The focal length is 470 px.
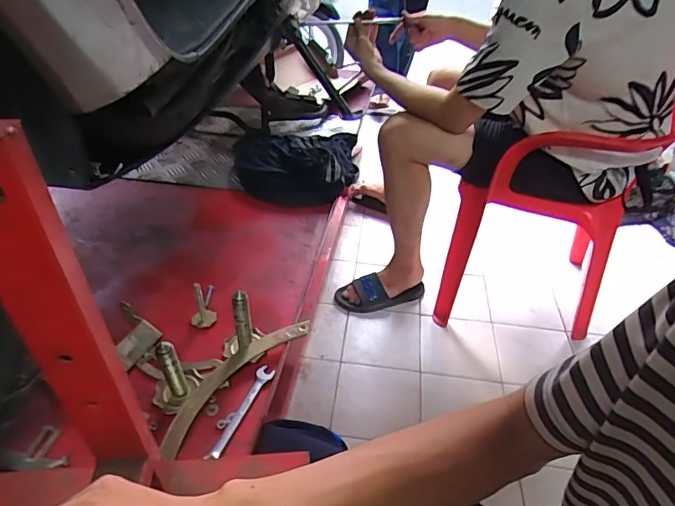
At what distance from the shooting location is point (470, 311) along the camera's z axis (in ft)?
5.13

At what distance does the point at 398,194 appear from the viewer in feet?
3.77

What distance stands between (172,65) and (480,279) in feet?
4.07

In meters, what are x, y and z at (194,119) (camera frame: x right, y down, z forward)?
(-0.195, -0.182, 0.637)

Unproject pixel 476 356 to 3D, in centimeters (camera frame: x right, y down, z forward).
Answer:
(37.1, 27.5, 124.4)

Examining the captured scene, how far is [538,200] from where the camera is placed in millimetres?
1116

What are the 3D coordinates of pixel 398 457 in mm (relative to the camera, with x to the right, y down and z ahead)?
(45, 152, 346)

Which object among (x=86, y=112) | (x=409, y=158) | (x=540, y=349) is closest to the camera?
(x=86, y=112)

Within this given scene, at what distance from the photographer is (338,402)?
109.3 cm

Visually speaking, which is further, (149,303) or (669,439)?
(149,303)

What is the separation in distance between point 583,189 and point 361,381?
68.5 cm

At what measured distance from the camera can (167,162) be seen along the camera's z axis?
98.3cm

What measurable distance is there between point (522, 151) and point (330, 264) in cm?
69.2

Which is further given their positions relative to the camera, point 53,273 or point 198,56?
point 198,56

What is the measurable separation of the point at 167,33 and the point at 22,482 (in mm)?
518

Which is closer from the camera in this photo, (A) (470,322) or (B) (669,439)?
(B) (669,439)

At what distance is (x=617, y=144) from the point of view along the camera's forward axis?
965 millimetres

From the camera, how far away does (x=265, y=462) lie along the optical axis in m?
0.45

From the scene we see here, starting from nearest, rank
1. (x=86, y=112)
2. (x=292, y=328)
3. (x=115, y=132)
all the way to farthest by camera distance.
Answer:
(x=86, y=112) < (x=115, y=132) < (x=292, y=328)

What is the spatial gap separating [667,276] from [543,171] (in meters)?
1.10

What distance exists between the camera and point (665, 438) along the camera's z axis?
29.2cm

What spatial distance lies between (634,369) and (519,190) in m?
0.85

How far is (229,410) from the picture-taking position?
1.743 ft
